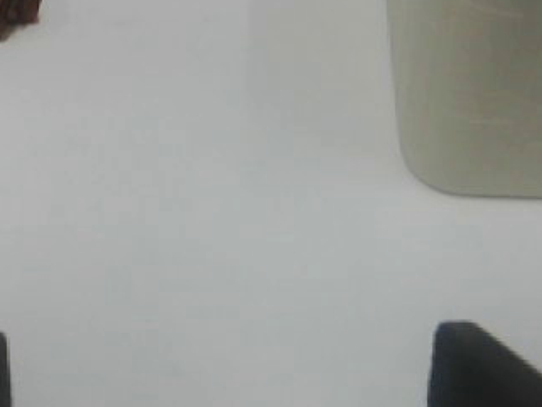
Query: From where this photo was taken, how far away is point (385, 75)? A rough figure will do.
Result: ~52 cm.
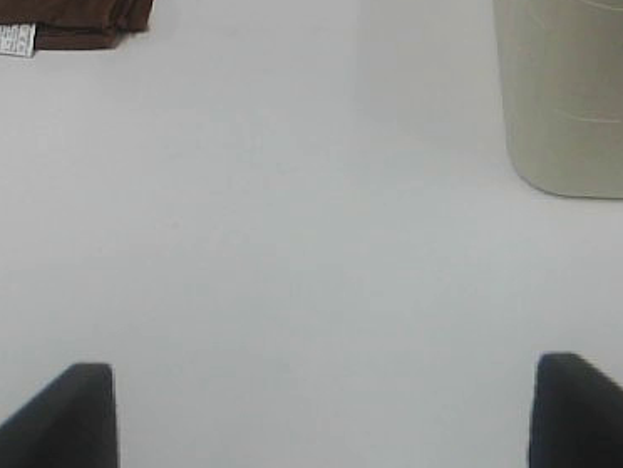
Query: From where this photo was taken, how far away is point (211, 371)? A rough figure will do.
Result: ~40 cm.
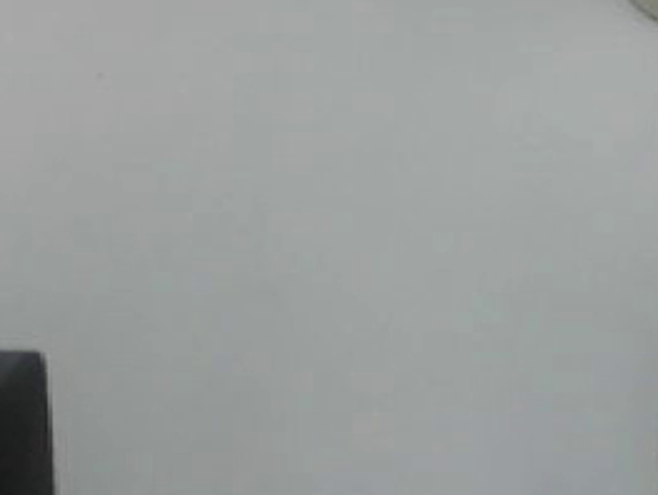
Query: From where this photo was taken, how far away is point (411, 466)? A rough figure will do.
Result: ~37 cm.
